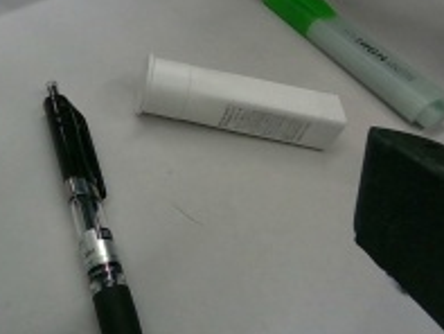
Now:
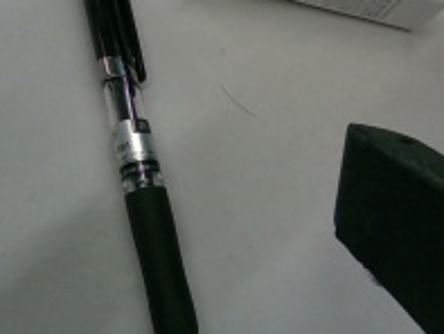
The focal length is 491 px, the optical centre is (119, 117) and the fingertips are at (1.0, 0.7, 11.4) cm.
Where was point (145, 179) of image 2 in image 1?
[111, 279]
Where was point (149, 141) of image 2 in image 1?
[112, 246]
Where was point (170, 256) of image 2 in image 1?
out of view
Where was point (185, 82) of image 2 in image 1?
[141, 198]
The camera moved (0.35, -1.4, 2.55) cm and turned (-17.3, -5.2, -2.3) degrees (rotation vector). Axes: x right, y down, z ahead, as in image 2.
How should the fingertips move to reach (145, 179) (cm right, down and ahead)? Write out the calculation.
In image 1: (111, 279)
Lens distortion: small
Corrected for the turn = (111, 279) rotated by (17.3, 5.2, 2.3) degrees = (152, 126)
Disparity in y = 126 - 179 = -53 px
Pixels from centre = 126 - 117 = 9 px
Depth = (focal length * move down - pixels from centre * move ahead) / disparity = (491 * (-1.4) - 9 * 2.55) / (-53) = (-687.4 - 22.95) / (-53) = -710.35 / (-53) = 13.4 cm
Right of the camera = (x - centre x) * depth / focal length = (145 - 119) * 13.4 / 491 = 0.7 cm
Down from the camera = (y - centre y) * depth / focal length = (179 - 117) * 13.4 / 491 = 1.7 cm
Offset = (right, down, depth) - fingertips = (0.7, 1.7, 13.4) - (1.0, 0.7, 11.4) = (-0.3, 1.0, 2.0) cm
Between the fingers? no
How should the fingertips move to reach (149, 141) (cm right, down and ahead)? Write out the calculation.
In image 1: (112, 246)
Lens distortion: small
Corrected for the turn = (112, 246) rotated by (17.3, 5.2, 2.3) degrees = (154, 95)
Disparity in y = 95 - 141 = -46 px
Pixels from centre = 95 - 117 = -22 px
Depth = (focal length * move down - pixels from centre * move ahead) / disparity = (491 * (-1.4) - (-22) * 2.55) / (-46) = (-687.4 - (-56.1)) / (-46) = -631.3 / (-46) = 13.7 cm
Right of the camera = (x - centre x) * depth / focal length = (149 - 119) * 13.7 / 491 = 0.8 cm
Down from the camera = (y - centre y) * depth / focal length = (141 - 117) * 13.7 / 491 = 0.7 cm
Offset = (right, down, depth) - fingertips = (0.8, 0.7, 13.7) - (1.0, 0.7, 11.4) = (-0.2, 0.0, 2.3) cm
Between the fingers? no
